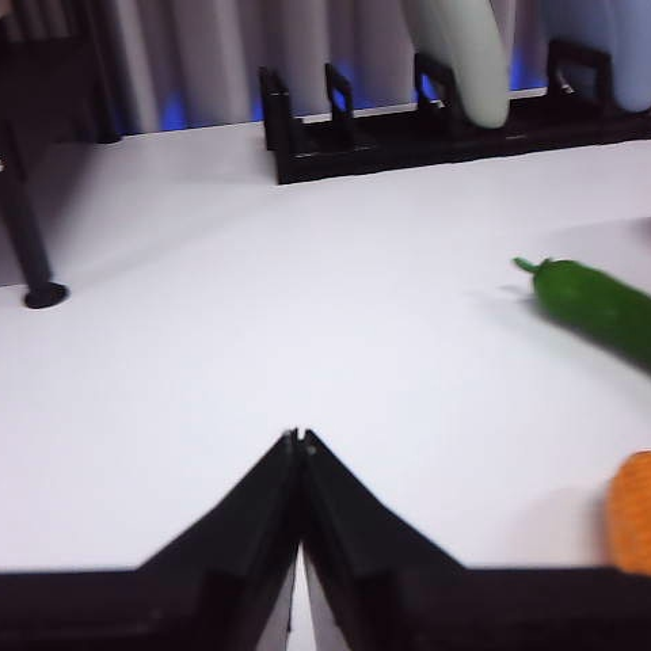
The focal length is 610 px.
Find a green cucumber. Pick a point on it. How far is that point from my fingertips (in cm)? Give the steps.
Where the fingertips would meet: at (298, 450), depth ≈ 13.3 cm
Green cucumber: at (635, 327), depth ≈ 30.1 cm
Ahead = object depth - fingertip depth = 30.1 - 13.3 = 16.8 cm
Right of the fingertips ≈ 16.4 cm
Down from the fingertips ≈ -2.6 cm
Distance = sqrt(ahead^2 + right^2 + down^2) = sqrt(16.8^2 + 16.4^2 + (-2.6)^2) = 23.6 cm
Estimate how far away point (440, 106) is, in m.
0.617
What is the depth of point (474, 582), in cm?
5.5
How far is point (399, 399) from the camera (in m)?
0.300
